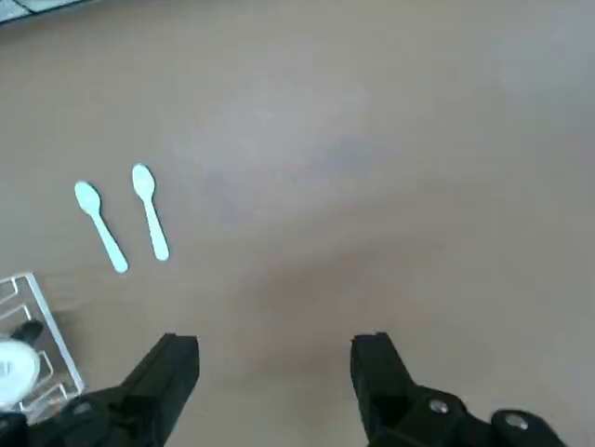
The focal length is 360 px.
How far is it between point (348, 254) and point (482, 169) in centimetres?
26.4

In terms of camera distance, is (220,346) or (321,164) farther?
(220,346)

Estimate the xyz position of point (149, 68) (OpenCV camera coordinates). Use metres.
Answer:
(-0.233, -0.245, 0.550)

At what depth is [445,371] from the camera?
647mm

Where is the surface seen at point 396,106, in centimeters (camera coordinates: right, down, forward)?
(15.3, -19.2, 57.1)

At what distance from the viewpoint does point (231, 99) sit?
56.1 cm

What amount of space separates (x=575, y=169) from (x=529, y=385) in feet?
1.290

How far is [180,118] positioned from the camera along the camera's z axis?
56.3 cm

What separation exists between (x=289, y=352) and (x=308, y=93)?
43.6cm

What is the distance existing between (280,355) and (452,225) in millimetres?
370

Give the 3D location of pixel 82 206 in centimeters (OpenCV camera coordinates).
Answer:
(-35.2, -3.4, 57.6)

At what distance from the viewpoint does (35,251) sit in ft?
1.932

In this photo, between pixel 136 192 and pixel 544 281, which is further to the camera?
pixel 544 281

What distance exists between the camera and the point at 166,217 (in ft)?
1.926

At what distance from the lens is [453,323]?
2.076 ft

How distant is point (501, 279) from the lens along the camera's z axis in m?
0.622

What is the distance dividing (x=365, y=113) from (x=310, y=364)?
43.8cm

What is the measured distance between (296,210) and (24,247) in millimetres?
452

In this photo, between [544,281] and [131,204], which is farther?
[544,281]

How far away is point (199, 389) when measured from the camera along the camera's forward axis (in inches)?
25.09

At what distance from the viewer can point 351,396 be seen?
649mm
